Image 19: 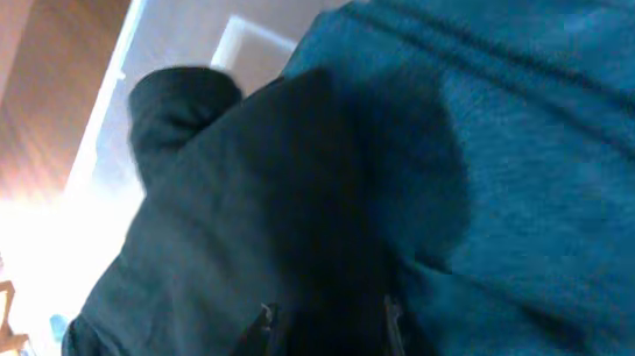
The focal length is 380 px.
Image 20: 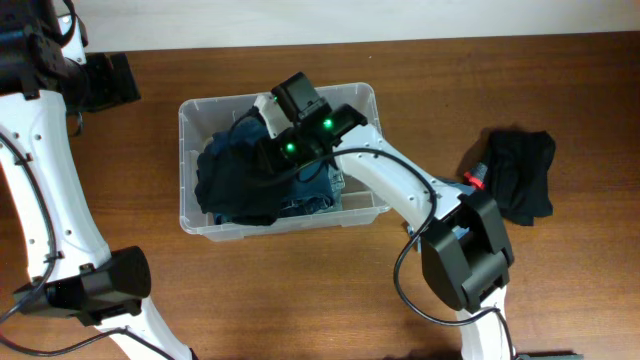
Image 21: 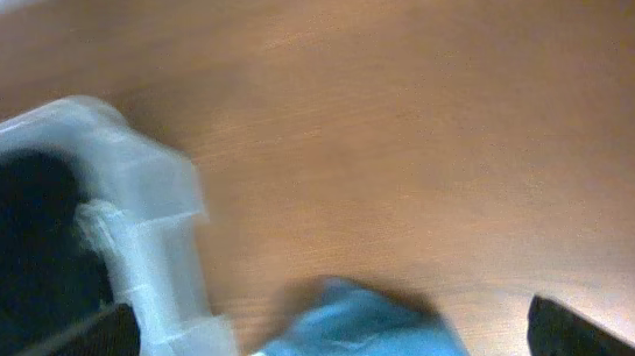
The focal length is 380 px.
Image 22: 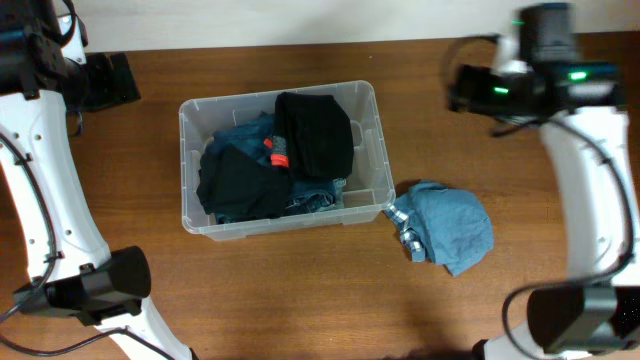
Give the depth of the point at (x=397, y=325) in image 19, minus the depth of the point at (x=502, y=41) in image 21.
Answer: -10.8 inches
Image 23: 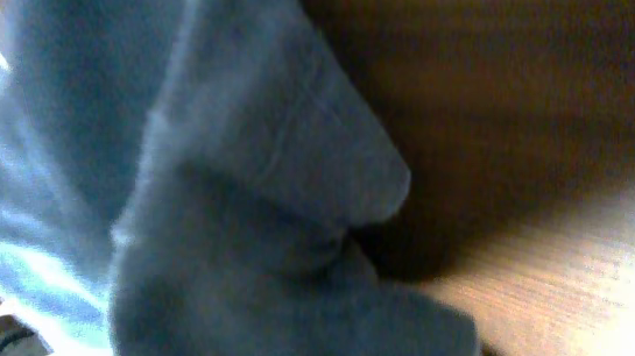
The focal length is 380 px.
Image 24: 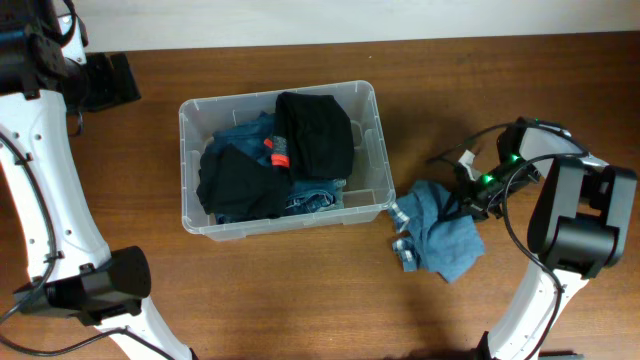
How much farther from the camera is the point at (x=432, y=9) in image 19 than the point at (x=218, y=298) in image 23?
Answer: 2.5 inches
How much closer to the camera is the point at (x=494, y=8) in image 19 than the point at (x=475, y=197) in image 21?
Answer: 8.5 inches
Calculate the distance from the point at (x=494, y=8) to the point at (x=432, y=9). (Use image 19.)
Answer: about 0.9 inches
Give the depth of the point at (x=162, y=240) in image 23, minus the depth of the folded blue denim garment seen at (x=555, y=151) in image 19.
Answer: -1.0 inches
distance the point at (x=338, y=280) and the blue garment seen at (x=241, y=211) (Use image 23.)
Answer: about 1.1 inches
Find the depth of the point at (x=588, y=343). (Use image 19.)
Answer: about 3.6 inches
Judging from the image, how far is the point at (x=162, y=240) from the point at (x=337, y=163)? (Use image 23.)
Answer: about 1.5 inches
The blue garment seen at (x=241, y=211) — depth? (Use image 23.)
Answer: about 3.1 inches
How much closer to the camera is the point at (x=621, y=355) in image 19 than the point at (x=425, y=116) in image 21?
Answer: 10.6 inches
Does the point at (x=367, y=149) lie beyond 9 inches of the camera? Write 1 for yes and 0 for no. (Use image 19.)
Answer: 0
